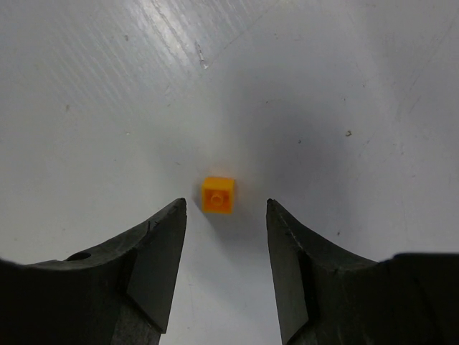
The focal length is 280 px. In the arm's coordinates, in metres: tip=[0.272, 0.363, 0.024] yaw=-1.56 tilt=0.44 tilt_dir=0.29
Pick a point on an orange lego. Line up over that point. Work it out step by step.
Orange lego: pixel (217, 188)
Going straight down, the gripper lands at: (225, 204)
Error right in the image ≈ -0.004 m
Error up in the image ≈ 0.009 m
Image right, in the arm's axes = (cos(yaw), sin(yaw)) = (cos(-1.56), sin(-1.56)) = (0.011, -1.000)
Image up, in the arm's axes = (-sin(yaw), cos(yaw)) = (1.000, 0.011)
Move = error right × image right + error up × image up = -0.004 × (0.011, -1.000) + 0.009 × (1.000, 0.011) = (0.009, 0.004) m
Goal = tip + move = (0.272, 0.363) + (0.009, 0.004) = (0.281, 0.367) m
Length of the move = √(0.009² + 0.004²) = 0.010 m
Lined up to begin with (within 0.02 m)? 0.010 < 0.02, so yes
